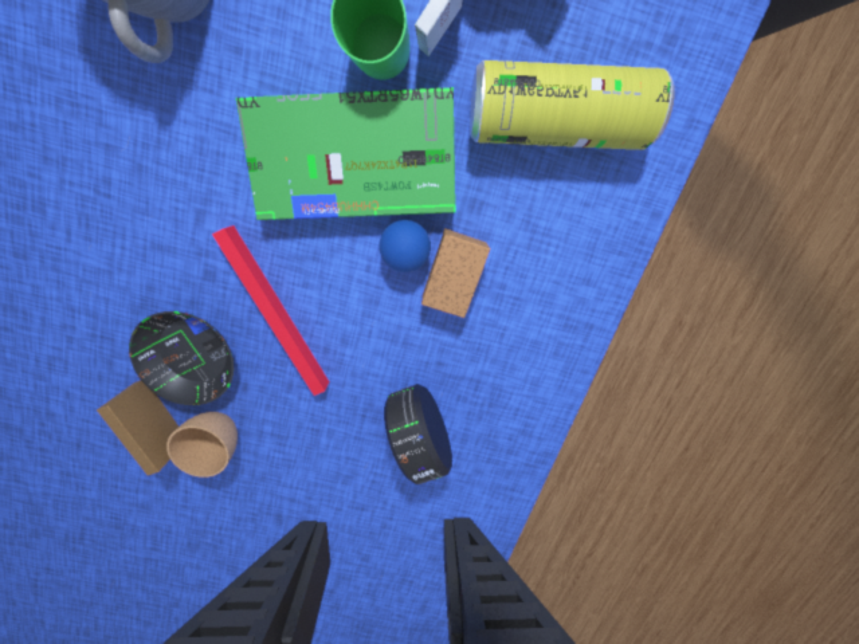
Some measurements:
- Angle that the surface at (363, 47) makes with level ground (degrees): 1°
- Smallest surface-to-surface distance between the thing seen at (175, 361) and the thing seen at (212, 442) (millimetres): 12 mm
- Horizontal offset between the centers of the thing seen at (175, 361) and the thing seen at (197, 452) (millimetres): 87 mm
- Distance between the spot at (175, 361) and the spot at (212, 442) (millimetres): 95 mm
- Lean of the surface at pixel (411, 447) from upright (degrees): 71°
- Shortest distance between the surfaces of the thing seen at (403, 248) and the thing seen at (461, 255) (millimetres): 6 mm
